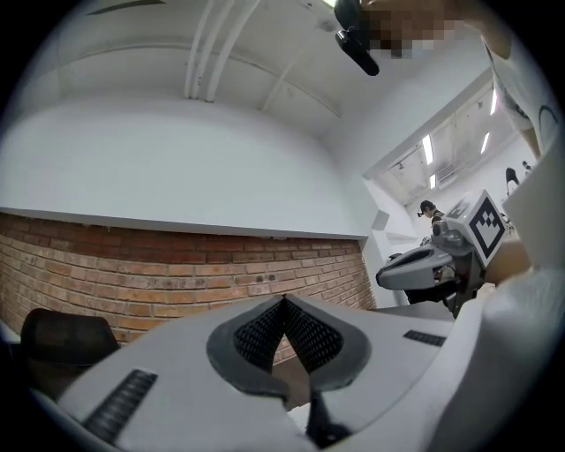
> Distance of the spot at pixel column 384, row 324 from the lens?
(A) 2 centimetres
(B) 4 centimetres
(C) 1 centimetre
(B)
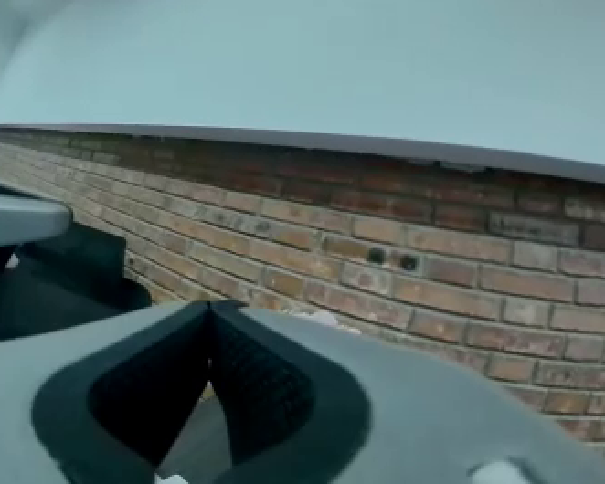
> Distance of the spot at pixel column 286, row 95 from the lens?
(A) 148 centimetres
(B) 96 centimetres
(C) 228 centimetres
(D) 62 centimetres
(D)
